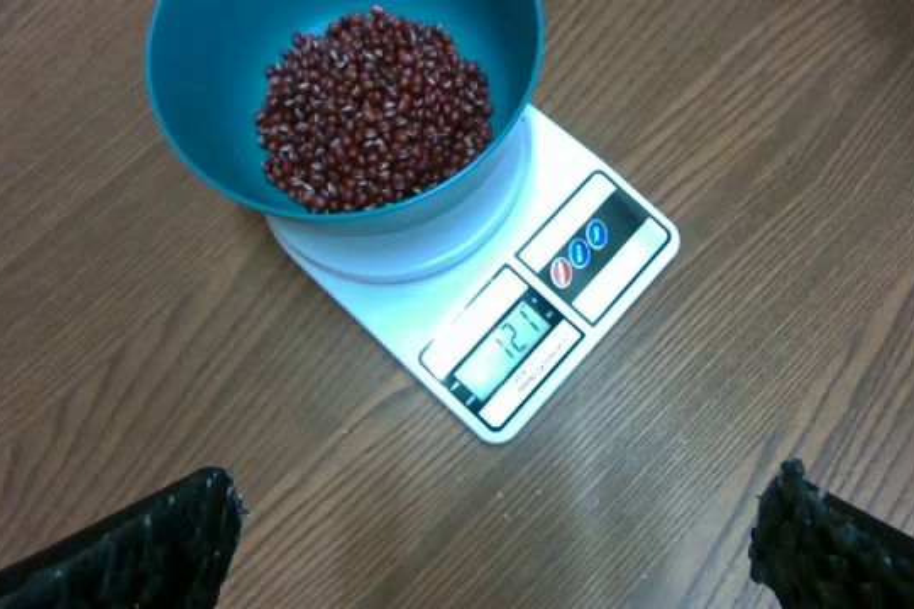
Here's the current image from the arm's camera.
Input: How far the fingers are from the scale at 488,293? Roughly is fine. Don't use digits.
Output: nineteen centimetres
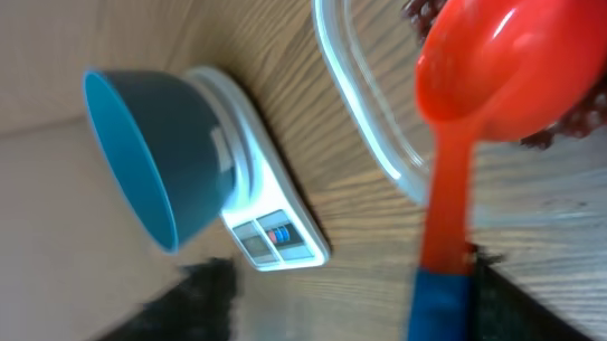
Input: How far the fingers are from the scale at 269,223? Roughly is fine. Don't use digits.
Output: twenty-seven centimetres
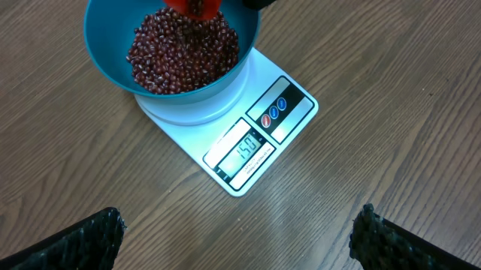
Input: How far the fingers are from the red scoop at 198,12? Roughly is fine. Don't use digits.
Output: twenty centimetres
